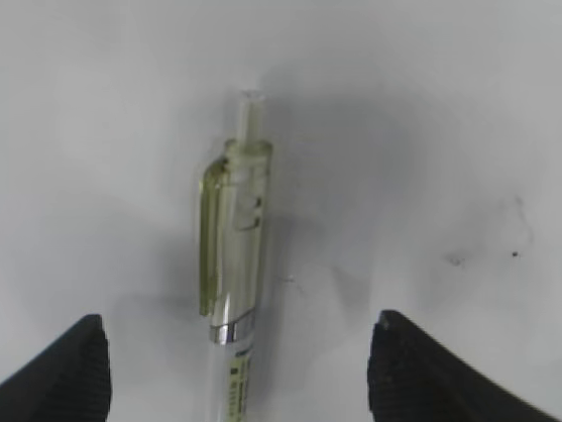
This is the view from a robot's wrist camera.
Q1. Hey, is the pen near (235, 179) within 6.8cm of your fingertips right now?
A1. Yes.

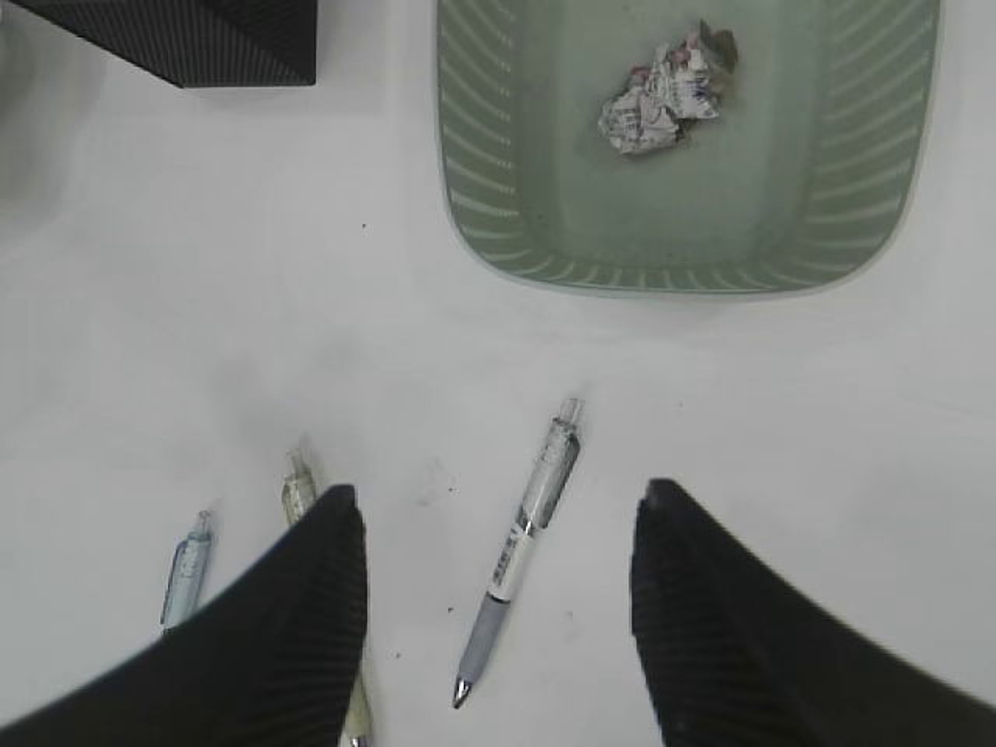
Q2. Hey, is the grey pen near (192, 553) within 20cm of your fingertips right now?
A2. No.

